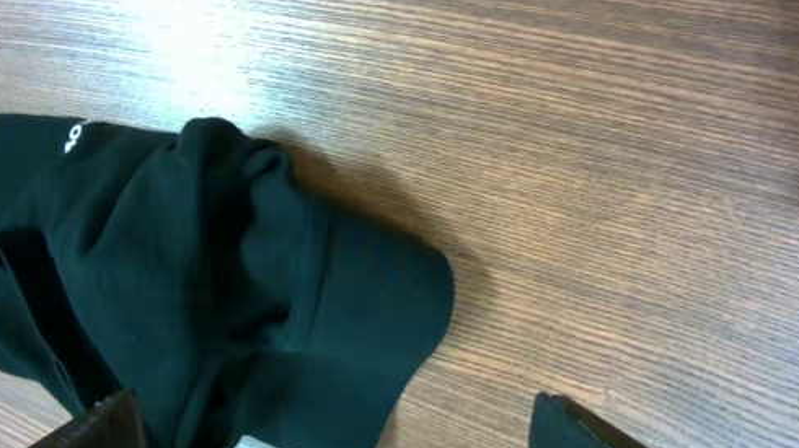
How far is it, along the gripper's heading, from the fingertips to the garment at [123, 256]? Around 11.7 centimetres.
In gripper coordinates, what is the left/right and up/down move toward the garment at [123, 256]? Left by 9.2 centimetres, down by 3.0 centimetres.
